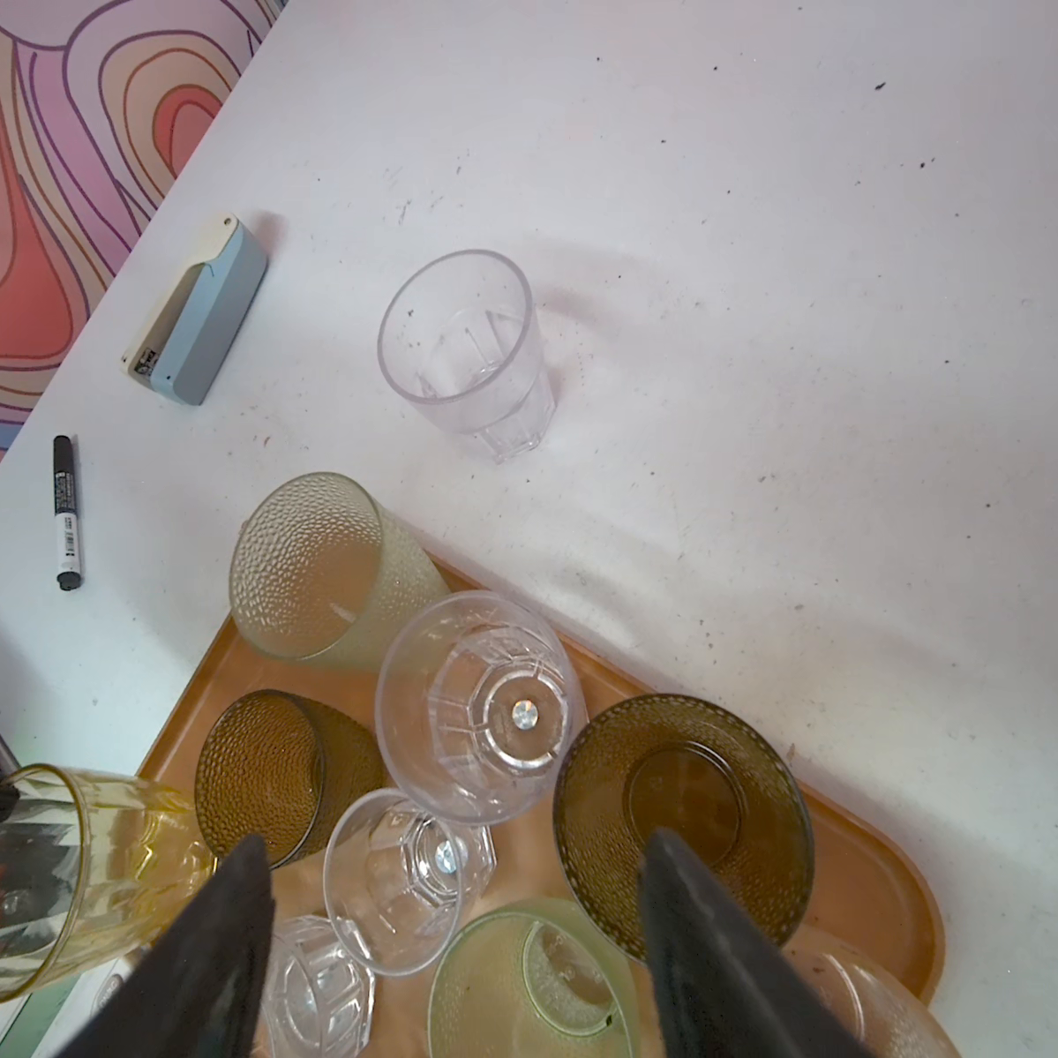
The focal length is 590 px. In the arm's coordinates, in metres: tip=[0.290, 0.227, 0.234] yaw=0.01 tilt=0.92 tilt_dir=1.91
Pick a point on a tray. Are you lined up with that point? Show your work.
Tray: pixel (871, 902)
Where the gripper would land, going straight down: (578, 823)
Gap right in the image: about 0.097 m
Gap up in the image: about -0.030 m
Image right, in the arm's axes = (cos(yaw), sin(yaw)) = (cos(0.01), sin(0.01)) = (1.000, 0.010)
Image up, in the arm's axes = (-sin(yaw), cos(yaw)) = (-0.010, 1.000)
Move = gap right * image right + gap up * image up = 0.097 * (1.000, 0.010) + (-0.030) * (-0.010, 1.000) = (0.097, -0.029) m
New position = tip + move = (0.290, 0.227) + (0.097, -0.029) = (0.387, 0.198) m
Distance to move = sqrt(0.097^2 + (-0.029)^2) = 0.101 m
Lined up (within 0.02 m)? 0.101 >= 0.02, so no
